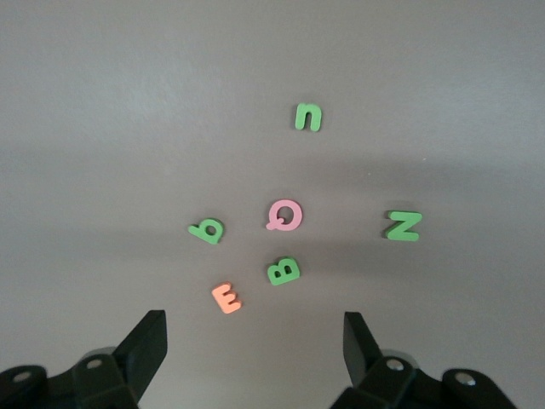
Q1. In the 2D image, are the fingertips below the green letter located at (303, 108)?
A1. yes

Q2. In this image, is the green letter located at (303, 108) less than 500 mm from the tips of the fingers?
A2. yes

